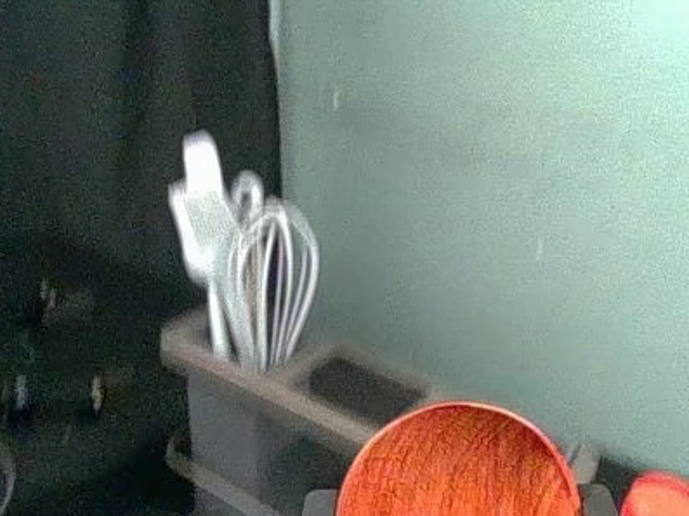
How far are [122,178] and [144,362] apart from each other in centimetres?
36.9

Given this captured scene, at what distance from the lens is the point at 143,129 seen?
930 millimetres

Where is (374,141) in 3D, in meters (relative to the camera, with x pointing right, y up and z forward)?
(0.042, 0.159, 0.935)

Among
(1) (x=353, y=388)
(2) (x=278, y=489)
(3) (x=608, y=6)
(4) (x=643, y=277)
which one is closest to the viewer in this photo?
(1) (x=353, y=388)

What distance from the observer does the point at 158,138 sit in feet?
3.104

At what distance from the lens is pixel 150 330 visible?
27.68 inches

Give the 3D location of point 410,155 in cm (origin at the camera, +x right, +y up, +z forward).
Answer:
(8.9, 13.7, 91.0)

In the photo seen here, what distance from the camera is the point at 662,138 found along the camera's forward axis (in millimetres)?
721

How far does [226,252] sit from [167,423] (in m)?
0.264

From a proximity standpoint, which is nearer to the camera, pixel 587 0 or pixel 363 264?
pixel 587 0

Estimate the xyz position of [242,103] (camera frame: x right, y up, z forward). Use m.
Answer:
(-0.139, 0.213, 0.962)

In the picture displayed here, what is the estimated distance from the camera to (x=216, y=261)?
0.360 meters

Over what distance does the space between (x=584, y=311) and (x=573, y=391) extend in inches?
4.68

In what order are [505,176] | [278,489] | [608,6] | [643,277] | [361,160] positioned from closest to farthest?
[278,489]
[608,6]
[643,277]
[505,176]
[361,160]

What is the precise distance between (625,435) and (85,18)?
33.26 inches

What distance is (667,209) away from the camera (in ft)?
2.429

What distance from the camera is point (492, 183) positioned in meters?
0.854

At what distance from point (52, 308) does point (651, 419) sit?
0.704m

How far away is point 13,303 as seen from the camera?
0.481 metres

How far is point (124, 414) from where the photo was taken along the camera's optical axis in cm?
57.7

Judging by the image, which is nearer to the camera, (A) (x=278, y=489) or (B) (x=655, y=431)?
(A) (x=278, y=489)

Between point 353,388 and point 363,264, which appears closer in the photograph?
point 353,388

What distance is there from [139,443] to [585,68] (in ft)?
1.942
